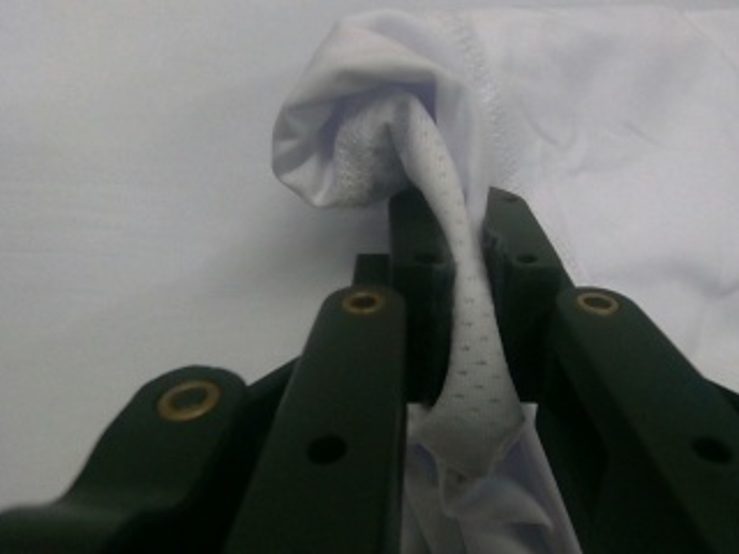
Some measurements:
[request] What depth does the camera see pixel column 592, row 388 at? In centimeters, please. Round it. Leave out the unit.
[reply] 6
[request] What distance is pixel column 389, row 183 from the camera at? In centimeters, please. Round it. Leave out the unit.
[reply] 11
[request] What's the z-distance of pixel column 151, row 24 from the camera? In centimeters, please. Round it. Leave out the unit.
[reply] 14
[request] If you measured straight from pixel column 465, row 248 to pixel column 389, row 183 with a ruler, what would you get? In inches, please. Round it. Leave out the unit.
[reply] 1
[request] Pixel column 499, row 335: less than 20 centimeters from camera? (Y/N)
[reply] Y.
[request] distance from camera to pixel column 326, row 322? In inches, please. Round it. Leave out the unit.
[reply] 3
